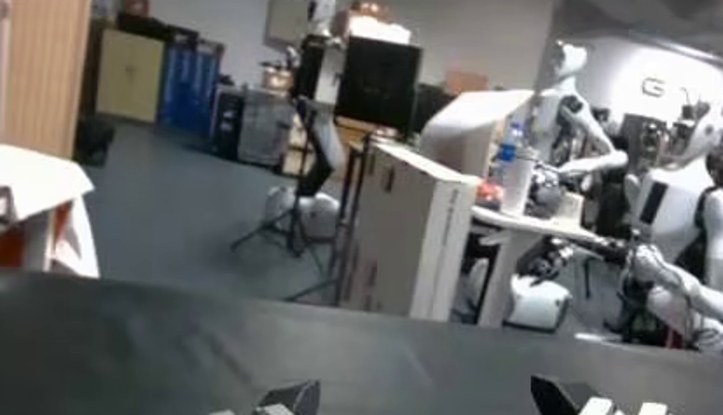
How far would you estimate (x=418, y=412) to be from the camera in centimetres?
46.7

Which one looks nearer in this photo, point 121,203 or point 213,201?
point 121,203

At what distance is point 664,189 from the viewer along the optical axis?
79.49 inches

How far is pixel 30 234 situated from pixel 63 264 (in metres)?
0.08

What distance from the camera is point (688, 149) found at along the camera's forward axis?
6.514 ft

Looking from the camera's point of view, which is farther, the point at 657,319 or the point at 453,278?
the point at 657,319

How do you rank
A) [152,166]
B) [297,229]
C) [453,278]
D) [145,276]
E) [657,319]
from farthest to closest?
[152,166]
[297,229]
[145,276]
[657,319]
[453,278]

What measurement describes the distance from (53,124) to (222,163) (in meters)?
3.68

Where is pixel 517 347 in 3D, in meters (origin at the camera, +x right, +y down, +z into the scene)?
(0.181, 0.162, 0.642)

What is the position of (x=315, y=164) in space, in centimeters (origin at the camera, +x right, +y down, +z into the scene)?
(-29.4, -27.1, 380.3)

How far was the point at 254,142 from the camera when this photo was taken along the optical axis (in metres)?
6.32

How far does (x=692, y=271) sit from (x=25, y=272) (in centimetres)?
211.1

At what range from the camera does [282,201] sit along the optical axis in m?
3.96

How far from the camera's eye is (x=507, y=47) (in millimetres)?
6309

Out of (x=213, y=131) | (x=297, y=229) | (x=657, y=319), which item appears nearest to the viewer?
(x=657, y=319)

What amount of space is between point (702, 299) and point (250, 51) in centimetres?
600.6

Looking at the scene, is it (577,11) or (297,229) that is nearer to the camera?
(297,229)

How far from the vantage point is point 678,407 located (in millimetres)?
571

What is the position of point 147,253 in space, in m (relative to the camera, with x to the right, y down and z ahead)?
(-1.089, 0.242, 3.010)

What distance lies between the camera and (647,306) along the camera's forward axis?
2143 millimetres

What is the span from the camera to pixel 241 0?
6.76m

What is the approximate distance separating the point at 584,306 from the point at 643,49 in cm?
359.9

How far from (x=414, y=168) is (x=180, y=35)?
612.7 cm
